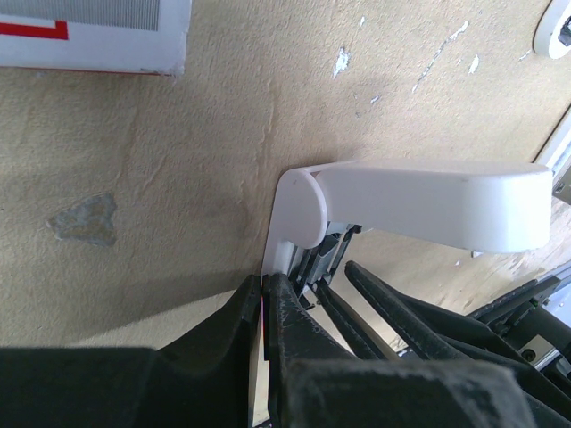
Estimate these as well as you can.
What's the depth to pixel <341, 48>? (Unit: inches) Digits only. 4.5
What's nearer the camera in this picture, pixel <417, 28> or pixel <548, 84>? pixel <417, 28>
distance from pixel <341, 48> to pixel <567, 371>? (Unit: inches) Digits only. 17.8
